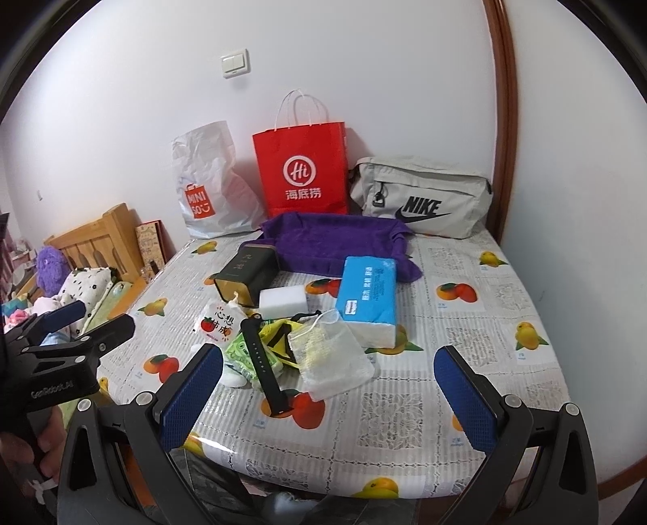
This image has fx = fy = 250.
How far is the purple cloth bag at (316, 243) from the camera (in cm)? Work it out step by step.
Real span ≈ 34.4 cm
Opposite edges: (256, 239), (406, 250)
Span in the image = sqrt((406 - 256)^2 + (250 - 239)^2) = 150 px
Distance from the camera = focal length * real span / span in the image = 250 * 34.4 / 150 = 57.3 cm
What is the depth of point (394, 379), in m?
0.31
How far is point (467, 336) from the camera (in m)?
0.34
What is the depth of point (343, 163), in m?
0.59
